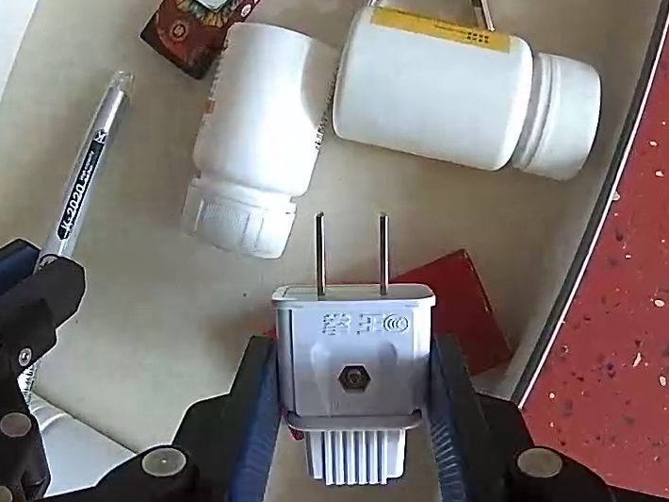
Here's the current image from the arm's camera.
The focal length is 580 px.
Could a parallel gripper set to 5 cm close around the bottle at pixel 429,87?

Yes.

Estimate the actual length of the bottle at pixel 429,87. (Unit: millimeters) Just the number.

62

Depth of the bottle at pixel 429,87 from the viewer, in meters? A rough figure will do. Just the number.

0.13

